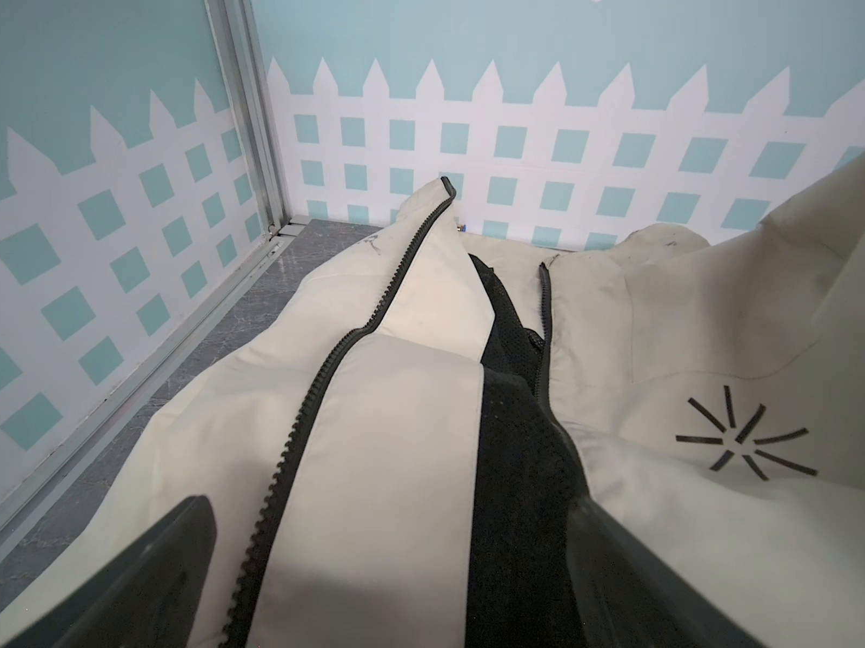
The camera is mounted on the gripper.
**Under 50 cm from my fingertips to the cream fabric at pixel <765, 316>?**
yes

